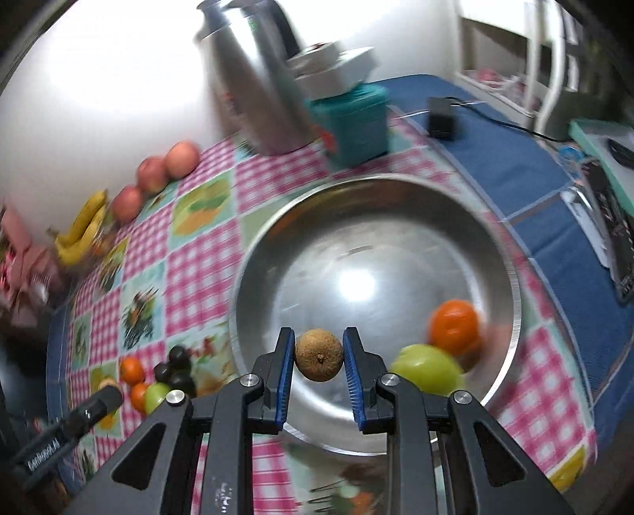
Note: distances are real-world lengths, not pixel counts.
<question>What's the as-the-crow-flies distance from the spot at pixel (171,141) to the spot at pixel (413,341)? No need to be exact.</question>
<answer>Roughly 52 centimeters.</answer>
<question>I'd like the distance from the camera to the spot at pixel (413,341). No need to be exact.</question>
<answer>Roughly 17 centimeters.</answer>
<question>I need to know which of the spot at pixel (334,403) and the spot at pixel (123,266) is farther from the camera.</question>
<answer>The spot at pixel (123,266).</answer>
<question>Work out which of the spot at pixel (148,260) and the spot at pixel (411,357) is closer to the camera.</question>
<answer>The spot at pixel (411,357).</answer>
<question>What's the camera's distance to the spot at pixel (196,118)? No need to be exact.</question>
<answer>Roughly 35 centimeters.</answer>
